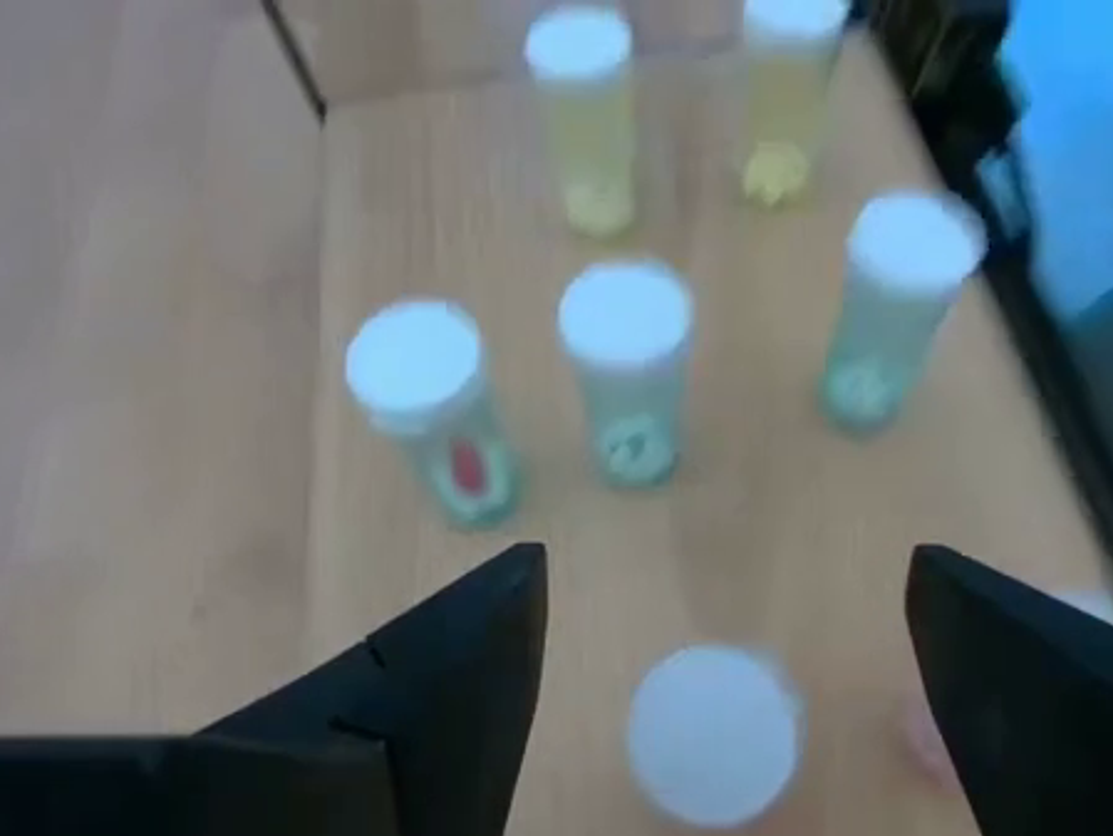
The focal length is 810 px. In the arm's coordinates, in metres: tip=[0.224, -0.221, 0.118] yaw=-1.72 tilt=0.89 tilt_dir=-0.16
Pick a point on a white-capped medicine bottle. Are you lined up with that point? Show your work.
White-capped medicine bottle: at (415, 351)
Going straight down, the gripper lands at: (713, 643)
Gap right in the picture ≈ -0.056 m
Gap up in the picture ≈ 0.057 m
Picture right, in the arm's axes = (cos(yaw), sin(yaw)) = (cos(-1.72), sin(-1.72)) = (-0.149, -0.989)
Picture up, in the arm's axes = (-sin(yaw), cos(yaw)) = (0.989, -0.149)
Move = gap right × picture right + gap up × picture up = -0.056 × (-0.149, -0.989) + 0.057 × (0.989, -0.149) = (0.065, 0.047) m
New position = tip + move = (0.224, -0.221) + (0.065, 0.047) = (0.289, -0.174) m
Length of the move = √(0.065² + 0.047²) = 0.080 m
Lined up (within 0.02 m)? 0.080 ≥ 0.02, so no
